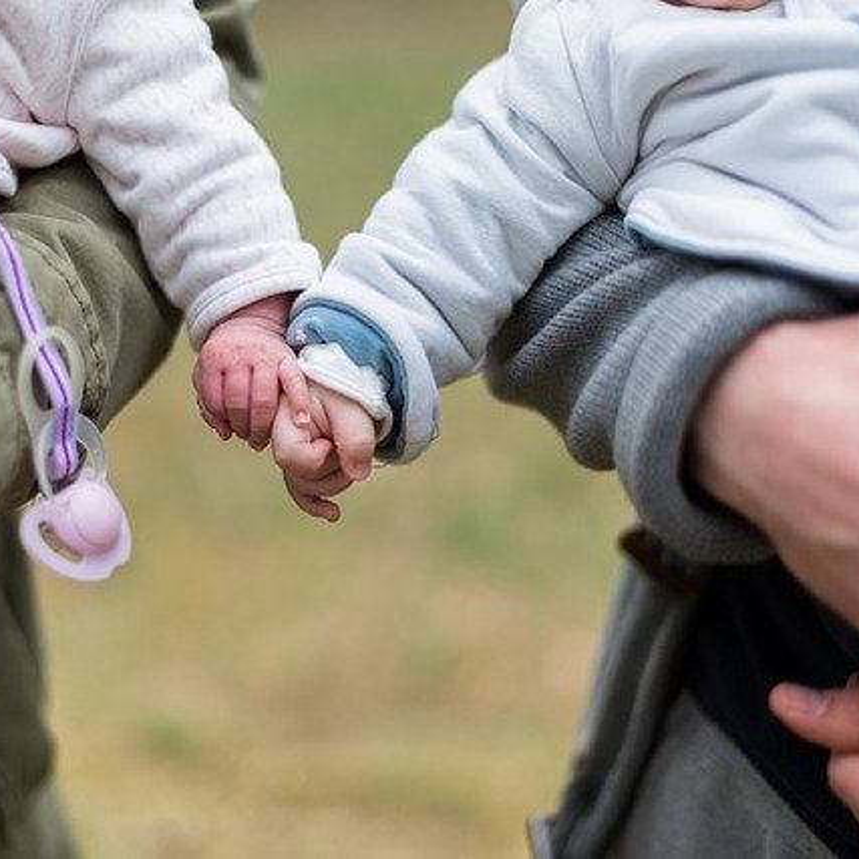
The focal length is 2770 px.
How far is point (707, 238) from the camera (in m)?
1.01
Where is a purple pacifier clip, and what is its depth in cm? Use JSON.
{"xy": [89, 497], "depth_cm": 101.4}
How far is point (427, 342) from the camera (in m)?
1.06
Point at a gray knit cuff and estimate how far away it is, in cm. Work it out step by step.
Location: (678, 395)
Edge pixels: (664, 540), (729, 270)
Apparent size = √((729 - 664)² + (540 - 270)²) = 278 px
True size ≈ 9.8 cm
Depth = focal length · true size / apparent size = 2770 · 9.8 / 278 = 97.6 cm
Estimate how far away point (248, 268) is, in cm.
111.9
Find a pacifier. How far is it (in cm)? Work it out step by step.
Location: (77, 505)
Edge pixels: (43, 332), (89, 580)
Apparent size = √((89 - 43)² + (580 - 332)²) = 252 px
True size ≈ 9.2 cm
Depth = focal length · true size / apparent size = 2770 · 9.2 / 252 = 101.1 cm
